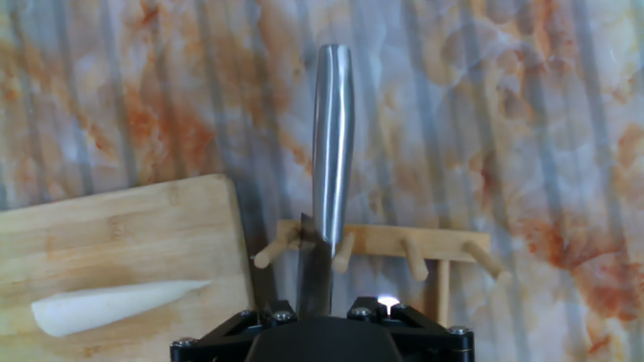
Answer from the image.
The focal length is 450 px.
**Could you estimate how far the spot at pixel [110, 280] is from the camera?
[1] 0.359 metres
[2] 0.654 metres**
1

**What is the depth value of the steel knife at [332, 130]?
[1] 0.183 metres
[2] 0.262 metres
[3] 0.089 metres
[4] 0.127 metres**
2

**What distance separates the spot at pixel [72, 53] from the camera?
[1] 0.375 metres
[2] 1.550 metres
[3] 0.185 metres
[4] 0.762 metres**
1

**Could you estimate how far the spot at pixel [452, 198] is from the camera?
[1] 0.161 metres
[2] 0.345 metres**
2

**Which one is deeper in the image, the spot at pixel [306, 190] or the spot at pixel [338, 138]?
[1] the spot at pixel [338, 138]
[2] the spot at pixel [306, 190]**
2

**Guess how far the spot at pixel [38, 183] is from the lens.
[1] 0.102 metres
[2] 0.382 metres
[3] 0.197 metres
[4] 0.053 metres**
2

